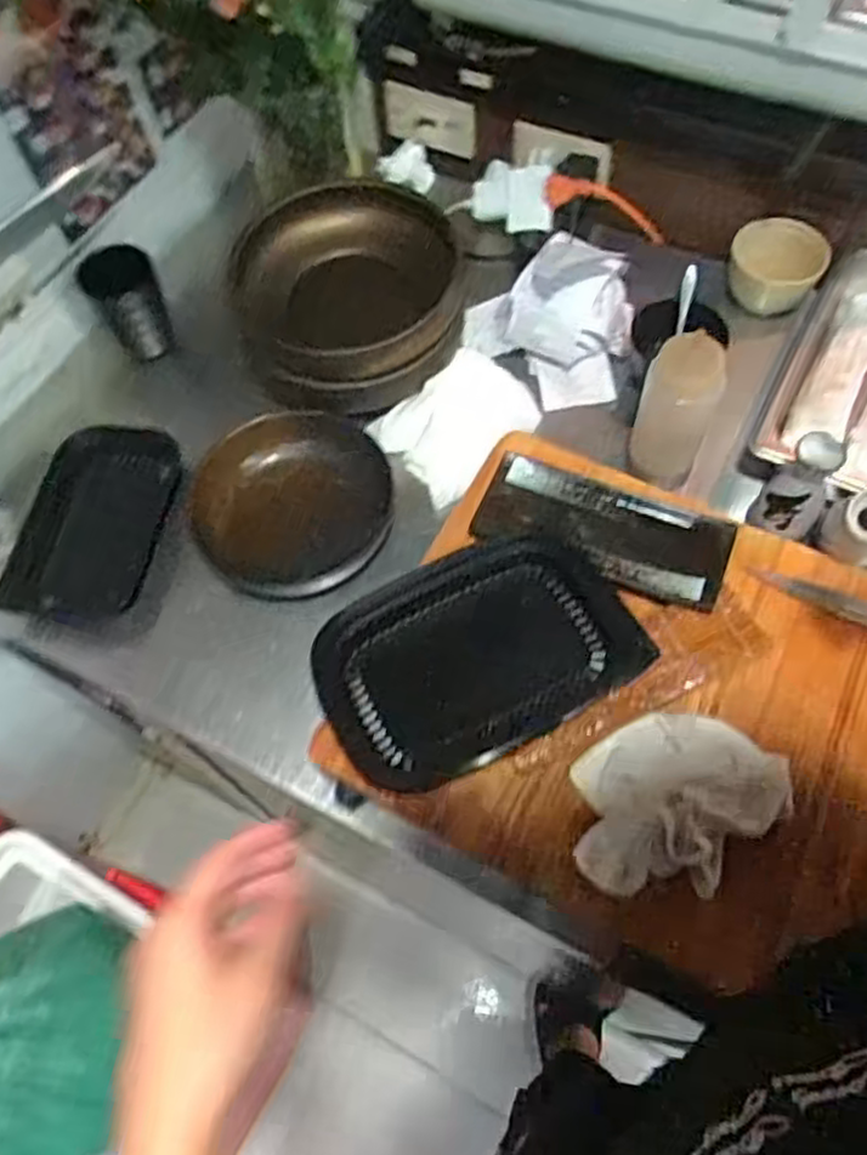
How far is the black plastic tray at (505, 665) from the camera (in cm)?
69.2
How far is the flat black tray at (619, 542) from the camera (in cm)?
73.6
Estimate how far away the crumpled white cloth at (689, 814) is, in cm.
62.6
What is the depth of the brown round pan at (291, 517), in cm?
81.7
